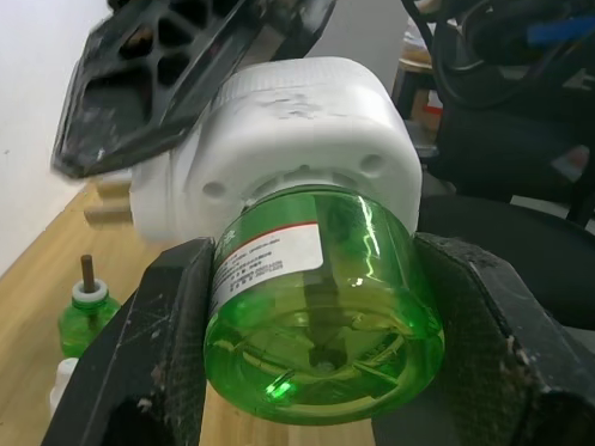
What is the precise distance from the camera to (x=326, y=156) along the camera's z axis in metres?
0.10

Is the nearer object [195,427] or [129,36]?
[195,427]

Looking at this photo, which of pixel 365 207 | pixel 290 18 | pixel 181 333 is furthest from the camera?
pixel 290 18

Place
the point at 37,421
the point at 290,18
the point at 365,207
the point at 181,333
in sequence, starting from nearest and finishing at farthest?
1. the point at 181,333
2. the point at 365,207
3. the point at 290,18
4. the point at 37,421

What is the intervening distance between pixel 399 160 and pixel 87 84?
0.212ft

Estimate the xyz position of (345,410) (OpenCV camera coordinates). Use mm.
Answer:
(9, 34, 88)

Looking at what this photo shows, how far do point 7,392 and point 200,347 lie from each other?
27.8 centimetres

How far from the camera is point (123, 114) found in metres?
0.09

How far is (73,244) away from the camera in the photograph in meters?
0.44

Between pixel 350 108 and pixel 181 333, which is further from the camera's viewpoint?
pixel 350 108

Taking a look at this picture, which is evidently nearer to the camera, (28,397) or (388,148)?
(388,148)

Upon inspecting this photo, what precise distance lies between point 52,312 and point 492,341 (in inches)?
14.27

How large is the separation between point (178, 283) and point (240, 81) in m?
0.05

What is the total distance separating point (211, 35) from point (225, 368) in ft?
0.23

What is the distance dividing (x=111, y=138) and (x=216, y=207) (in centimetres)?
2.5

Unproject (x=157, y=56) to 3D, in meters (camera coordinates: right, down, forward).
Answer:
(-0.029, -0.035, 0.096)

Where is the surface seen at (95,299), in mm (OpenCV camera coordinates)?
(-131, 49, 301)

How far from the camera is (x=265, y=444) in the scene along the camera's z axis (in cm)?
28.3

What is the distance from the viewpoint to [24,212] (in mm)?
413

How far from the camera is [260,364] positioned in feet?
0.27

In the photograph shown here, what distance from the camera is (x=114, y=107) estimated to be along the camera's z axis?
0.09m

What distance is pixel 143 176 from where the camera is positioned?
0.10m

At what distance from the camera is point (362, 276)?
0.07 metres
